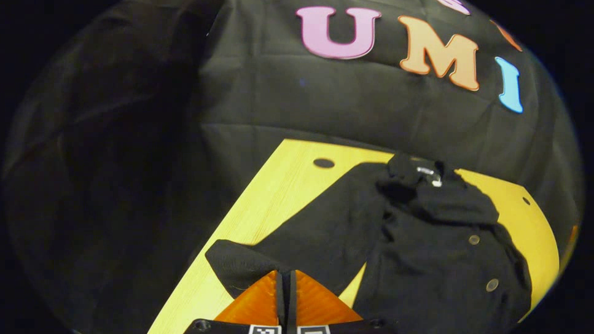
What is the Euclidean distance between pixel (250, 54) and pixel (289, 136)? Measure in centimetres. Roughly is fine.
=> About 43 cm.
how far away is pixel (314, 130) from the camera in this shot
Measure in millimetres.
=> About 754 mm.
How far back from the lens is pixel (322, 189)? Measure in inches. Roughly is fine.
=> About 14 in.
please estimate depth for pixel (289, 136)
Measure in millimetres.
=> About 786 mm.
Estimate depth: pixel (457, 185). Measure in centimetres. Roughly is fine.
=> About 39 cm.
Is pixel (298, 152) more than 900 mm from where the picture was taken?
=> No.
